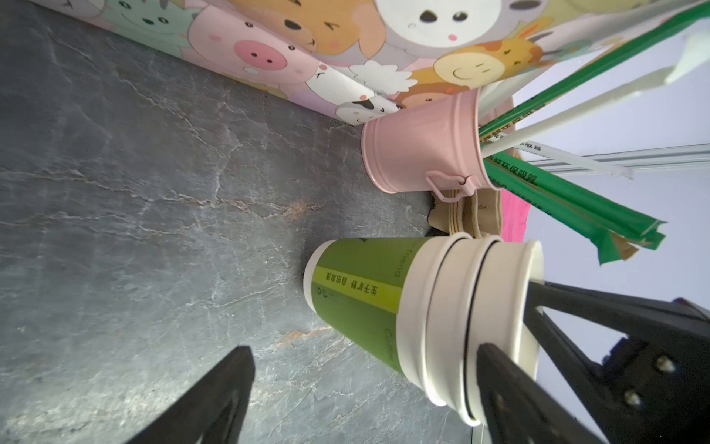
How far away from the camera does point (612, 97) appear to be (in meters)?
0.101

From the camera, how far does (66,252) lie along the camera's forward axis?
11.9 cm

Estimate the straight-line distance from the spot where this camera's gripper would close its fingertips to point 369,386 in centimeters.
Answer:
22.2

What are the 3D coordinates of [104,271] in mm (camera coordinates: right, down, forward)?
(-131, 25, 129)

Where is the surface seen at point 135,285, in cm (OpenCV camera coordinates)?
(-12.3, 3.5, 13.7)

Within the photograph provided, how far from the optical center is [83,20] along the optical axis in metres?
0.119

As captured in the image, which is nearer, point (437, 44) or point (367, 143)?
point (437, 44)

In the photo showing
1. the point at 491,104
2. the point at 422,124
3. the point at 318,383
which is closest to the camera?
the point at 491,104

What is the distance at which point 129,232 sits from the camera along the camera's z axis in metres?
0.134

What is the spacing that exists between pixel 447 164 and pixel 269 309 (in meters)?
0.176

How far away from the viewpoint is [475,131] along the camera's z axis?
6.81 inches

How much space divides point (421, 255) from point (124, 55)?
18.4cm

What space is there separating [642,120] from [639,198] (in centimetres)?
18.6

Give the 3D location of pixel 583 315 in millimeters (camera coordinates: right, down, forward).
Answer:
(114, 46, 126)

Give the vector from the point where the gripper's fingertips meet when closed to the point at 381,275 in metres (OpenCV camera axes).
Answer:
(0.013, -0.021, 0.044)

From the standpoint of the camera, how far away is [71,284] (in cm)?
12.1

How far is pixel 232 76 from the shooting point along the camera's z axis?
6.32 inches

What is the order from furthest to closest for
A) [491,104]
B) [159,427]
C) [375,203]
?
[375,203]
[491,104]
[159,427]

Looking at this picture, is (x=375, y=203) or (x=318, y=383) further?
(x=375, y=203)

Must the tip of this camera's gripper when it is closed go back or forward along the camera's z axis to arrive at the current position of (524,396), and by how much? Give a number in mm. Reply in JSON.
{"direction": "back", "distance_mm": 27}

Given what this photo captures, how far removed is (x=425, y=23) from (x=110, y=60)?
0.155m

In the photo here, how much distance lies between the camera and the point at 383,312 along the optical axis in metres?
0.132

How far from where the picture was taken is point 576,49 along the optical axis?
0.378ft

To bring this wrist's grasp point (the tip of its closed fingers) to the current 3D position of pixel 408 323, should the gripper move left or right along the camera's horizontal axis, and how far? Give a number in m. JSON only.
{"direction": "right", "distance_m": 0.024}

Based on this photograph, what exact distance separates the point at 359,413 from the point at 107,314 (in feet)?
0.802

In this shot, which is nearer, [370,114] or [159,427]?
[159,427]

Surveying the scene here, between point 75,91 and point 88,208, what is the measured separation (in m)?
0.052
